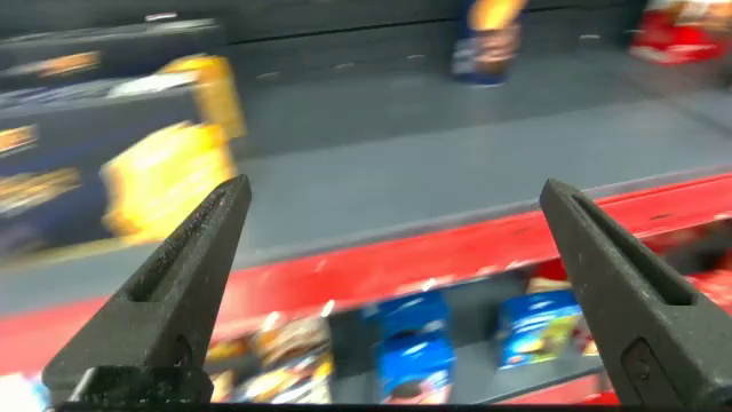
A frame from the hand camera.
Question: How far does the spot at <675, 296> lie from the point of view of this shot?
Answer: 0.078 m

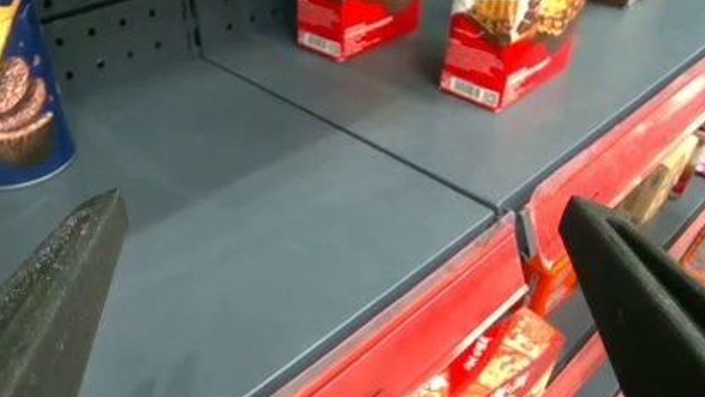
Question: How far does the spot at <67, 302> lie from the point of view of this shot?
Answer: 0.087 m

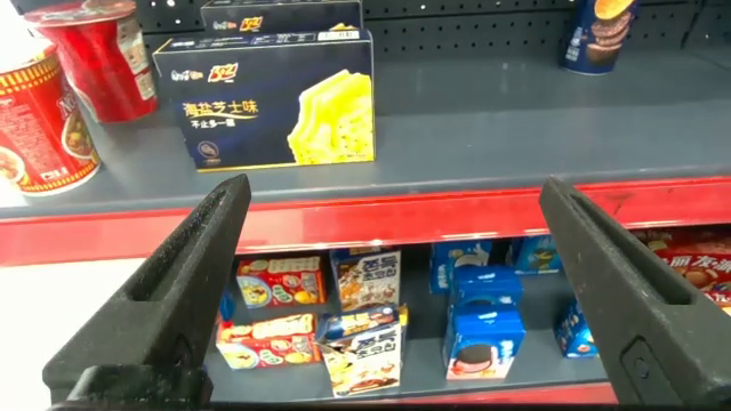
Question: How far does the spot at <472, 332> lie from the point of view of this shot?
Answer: 0.500 m

